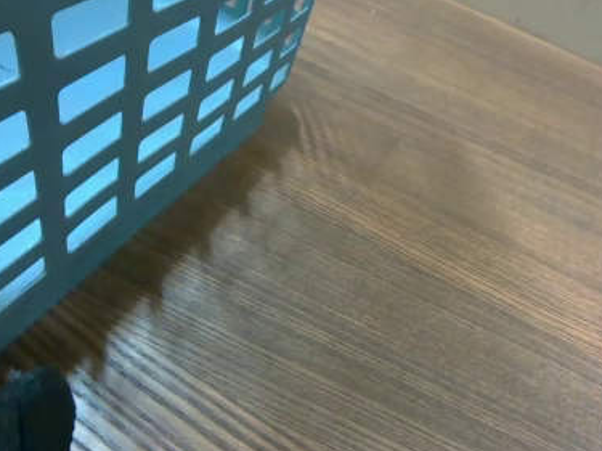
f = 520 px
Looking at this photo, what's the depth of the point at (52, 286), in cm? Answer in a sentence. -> The point at (52, 286) lies at roughly 21.4 cm from the camera.
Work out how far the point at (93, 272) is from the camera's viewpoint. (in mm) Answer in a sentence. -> The camera sees the point at (93, 272) at a depth of 257 mm.
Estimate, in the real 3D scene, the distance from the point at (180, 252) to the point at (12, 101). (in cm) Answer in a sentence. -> As the crow flies, the point at (180, 252) to the point at (12, 101) is 14.8 cm.
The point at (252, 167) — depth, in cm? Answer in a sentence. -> The point at (252, 167) has a depth from the camera of 32.4 cm.
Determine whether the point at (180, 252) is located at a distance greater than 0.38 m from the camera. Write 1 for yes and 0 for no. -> 0
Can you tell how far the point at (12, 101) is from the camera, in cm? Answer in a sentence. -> The point at (12, 101) is at a depth of 13.2 cm.
